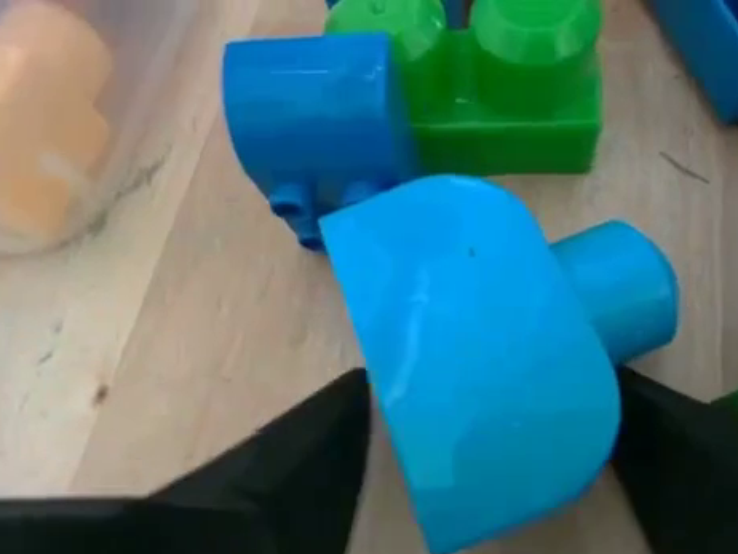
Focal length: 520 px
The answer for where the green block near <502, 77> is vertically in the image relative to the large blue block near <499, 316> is up.
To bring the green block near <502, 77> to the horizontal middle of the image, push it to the left.
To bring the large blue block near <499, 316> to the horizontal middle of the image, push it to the left.
